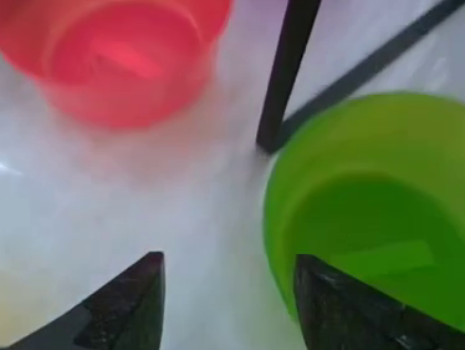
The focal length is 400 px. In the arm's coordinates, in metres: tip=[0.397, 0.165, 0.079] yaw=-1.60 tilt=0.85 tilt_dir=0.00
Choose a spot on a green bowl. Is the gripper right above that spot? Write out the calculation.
Green bowl: at (414, 249)
Spot straight below the gripper: (224, 320)
Offset right in the picture ≈ 0.086 m
Offset up in the picture ≈ 0.031 m
Picture right, in the arm's axes = (cos(yaw), sin(yaw)) = (cos(-1.60), sin(-1.60)) = (-0.029, -1.000)
Picture up, in the arm's axes = (-sin(yaw), cos(yaw)) = (1.000, -0.029)
Move = offset right * picture right + offset up * picture up = 0.086 * (-0.029, -1.000) + 0.031 * (1.000, -0.029) = (0.029, -0.087) m
New position = tip + move = (0.397, 0.165) + (0.029, -0.087) = (0.426, 0.078) m
Length of the move = sqrt(0.029^2 + (-0.087)^2) = 0.092 m
Lined up (within 0.02 m)? 0.092 >= 0.02, so no
